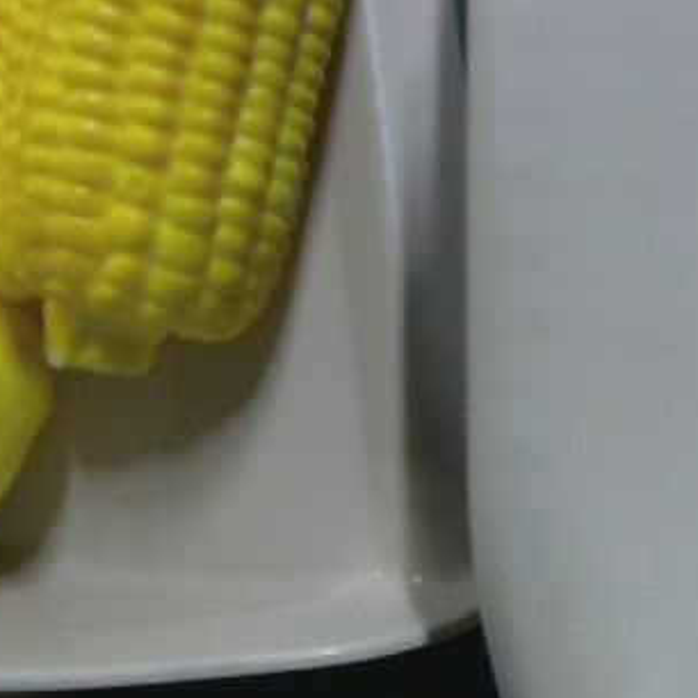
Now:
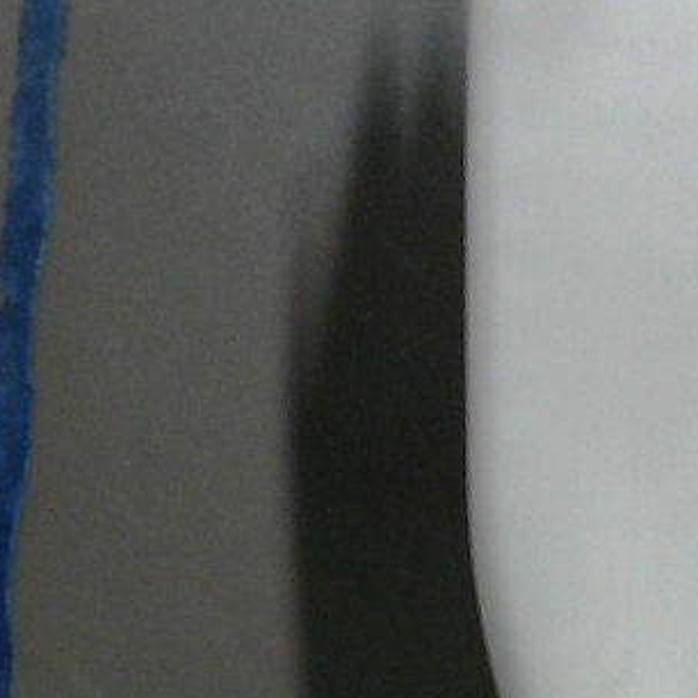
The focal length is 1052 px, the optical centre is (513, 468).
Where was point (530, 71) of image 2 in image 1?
moved
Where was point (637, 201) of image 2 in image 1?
moved
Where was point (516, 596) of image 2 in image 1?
moved
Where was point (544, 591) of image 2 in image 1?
moved
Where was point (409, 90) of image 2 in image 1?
out of view
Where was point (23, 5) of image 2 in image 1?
out of view
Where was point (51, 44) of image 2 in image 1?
out of view
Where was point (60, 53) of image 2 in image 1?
out of view
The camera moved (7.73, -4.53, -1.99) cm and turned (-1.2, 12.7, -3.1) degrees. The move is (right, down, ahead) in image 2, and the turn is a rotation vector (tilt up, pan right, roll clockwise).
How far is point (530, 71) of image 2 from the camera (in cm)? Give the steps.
In image 1: it moved, so can't triangulate
Estimated depth: about 11.6 cm
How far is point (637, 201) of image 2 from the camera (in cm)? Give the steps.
In image 1: it moved, so can't triangulate
Estimated depth: about 11.7 cm
